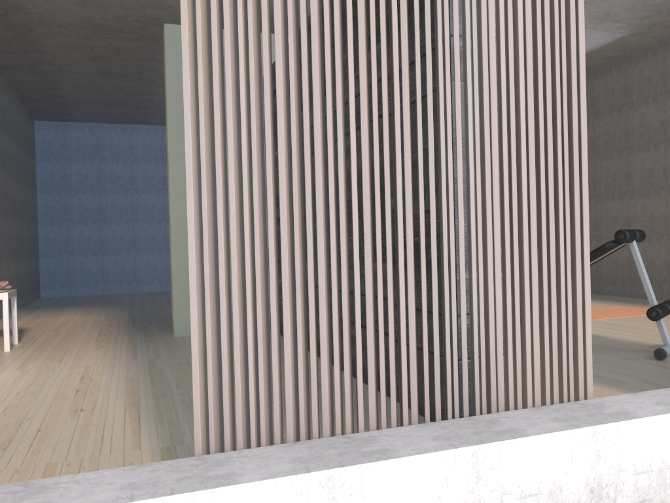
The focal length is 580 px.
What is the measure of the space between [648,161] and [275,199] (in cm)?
620

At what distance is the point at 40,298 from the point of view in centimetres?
887

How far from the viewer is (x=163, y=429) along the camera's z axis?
90.2 inches

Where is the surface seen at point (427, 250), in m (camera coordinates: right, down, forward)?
(0.36, 0.00, 2.28)

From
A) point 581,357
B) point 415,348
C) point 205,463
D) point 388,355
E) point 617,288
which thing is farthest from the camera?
point 617,288

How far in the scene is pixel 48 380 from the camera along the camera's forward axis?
3230 millimetres

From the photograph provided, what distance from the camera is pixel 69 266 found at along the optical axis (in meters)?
9.23

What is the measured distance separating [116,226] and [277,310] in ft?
28.9

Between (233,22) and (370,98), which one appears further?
(370,98)

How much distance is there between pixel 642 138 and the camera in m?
6.43

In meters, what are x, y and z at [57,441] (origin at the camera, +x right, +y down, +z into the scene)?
(-1.04, 0.71, 2.19)

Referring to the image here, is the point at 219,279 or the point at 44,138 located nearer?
the point at 219,279

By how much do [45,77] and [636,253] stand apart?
653 cm

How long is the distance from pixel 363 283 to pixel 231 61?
69.4 inches

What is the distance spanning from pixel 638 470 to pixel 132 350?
11.3ft

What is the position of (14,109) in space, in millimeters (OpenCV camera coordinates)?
(-4143, -1832, 7505)

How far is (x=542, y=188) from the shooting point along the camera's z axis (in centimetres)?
158

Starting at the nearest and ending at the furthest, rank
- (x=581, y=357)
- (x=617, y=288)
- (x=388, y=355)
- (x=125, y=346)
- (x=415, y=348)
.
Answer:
1. (x=415, y=348)
2. (x=581, y=357)
3. (x=388, y=355)
4. (x=125, y=346)
5. (x=617, y=288)

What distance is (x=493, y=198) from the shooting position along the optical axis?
154cm

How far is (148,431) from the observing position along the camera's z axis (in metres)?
2.27

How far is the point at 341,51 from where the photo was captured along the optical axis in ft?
4.65

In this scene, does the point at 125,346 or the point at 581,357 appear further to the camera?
the point at 125,346

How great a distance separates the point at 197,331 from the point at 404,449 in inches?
20.5
